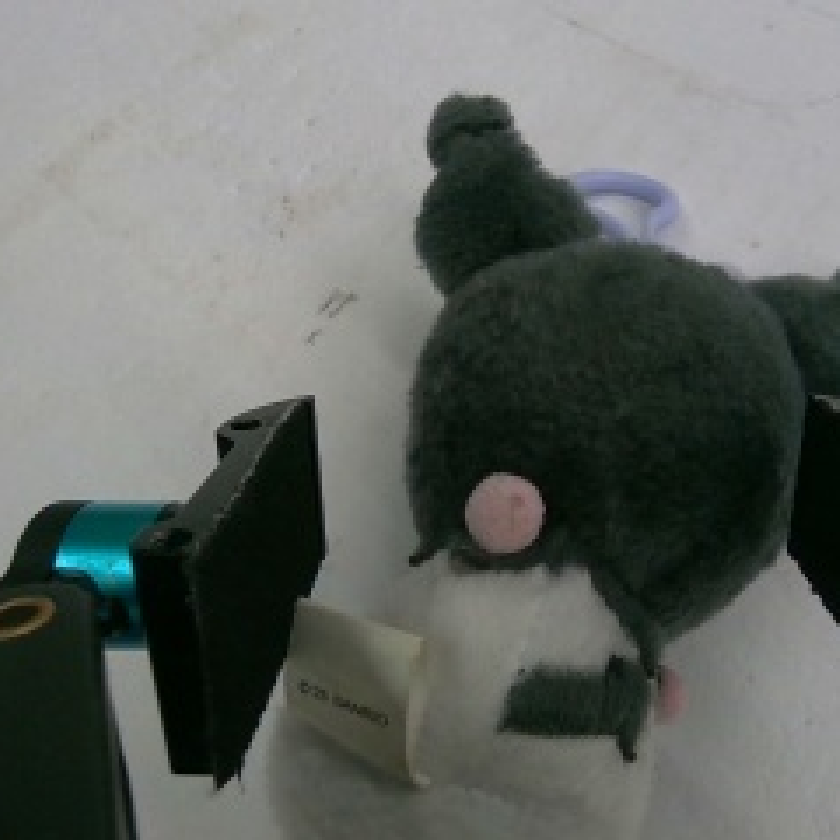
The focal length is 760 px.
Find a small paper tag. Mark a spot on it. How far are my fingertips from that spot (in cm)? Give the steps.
Where the fingertips would meet: at (538, 463), depth: about 11.2 cm
Small paper tag: at (351, 666), depth: about 7.1 cm
Ahead = object depth - fingertip depth = 7.1 - 11.2 = -4.1 cm
Right of the fingertips: about -2.1 cm
Down from the fingertips: about 1.7 cm
Straight-line distance = sqrt(ahead^2 + right^2 + down^2) = sqrt((-4.1)^2 + (-2.1)^2 + 1.7^2) = 4.9 cm
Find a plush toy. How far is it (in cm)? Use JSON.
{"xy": [621, 369], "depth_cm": 8.0}
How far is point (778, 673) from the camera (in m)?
0.124
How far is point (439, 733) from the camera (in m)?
0.068
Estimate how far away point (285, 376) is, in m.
0.163
